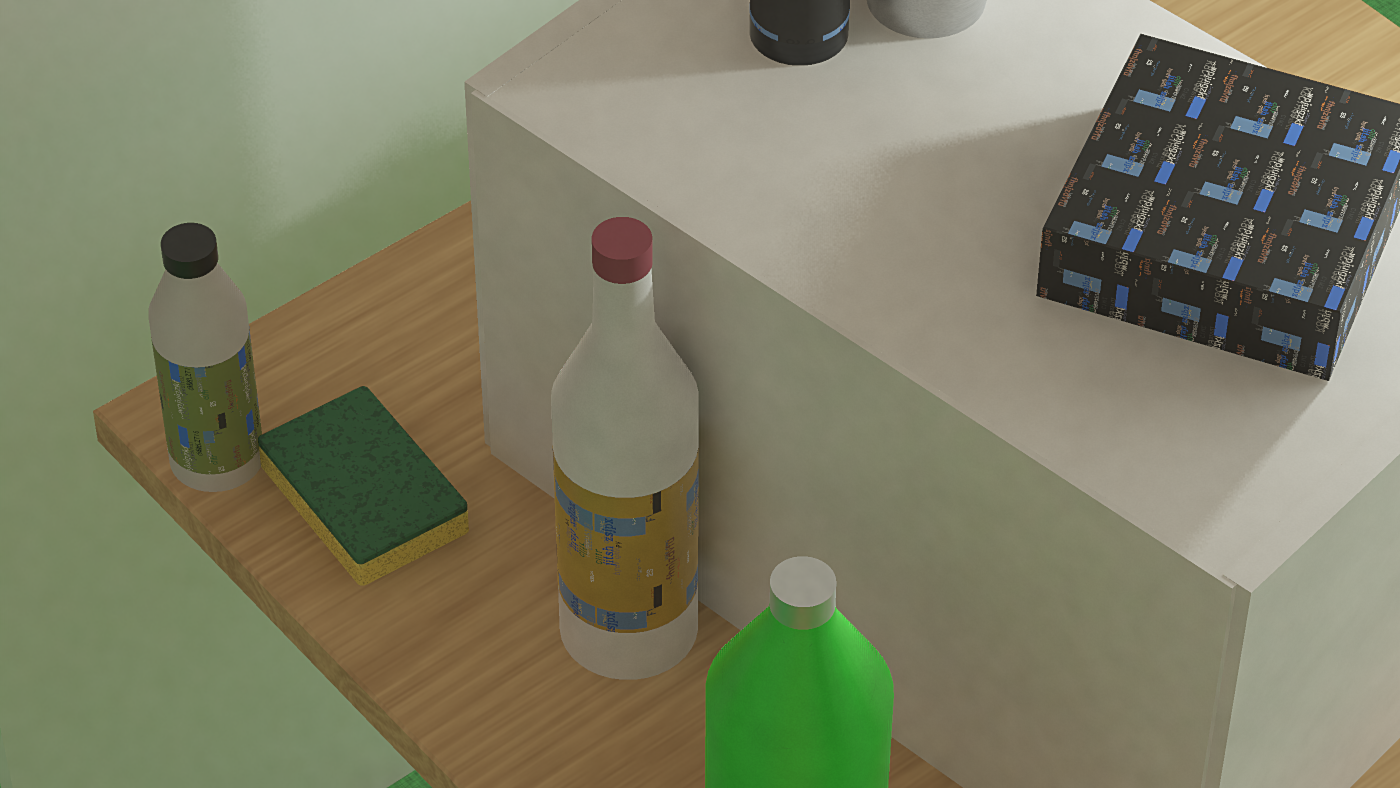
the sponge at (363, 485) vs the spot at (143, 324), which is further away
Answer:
the spot at (143, 324)
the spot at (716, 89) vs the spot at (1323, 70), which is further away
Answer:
the spot at (1323, 70)
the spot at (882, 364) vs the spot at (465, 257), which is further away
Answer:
the spot at (465, 257)
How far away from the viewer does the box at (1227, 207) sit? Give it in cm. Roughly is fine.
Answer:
approximately 191 centimeters
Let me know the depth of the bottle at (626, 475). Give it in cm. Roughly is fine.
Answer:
approximately 201 centimeters
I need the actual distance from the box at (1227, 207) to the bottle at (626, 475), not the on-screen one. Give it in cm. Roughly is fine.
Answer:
approximately 34 centimeters
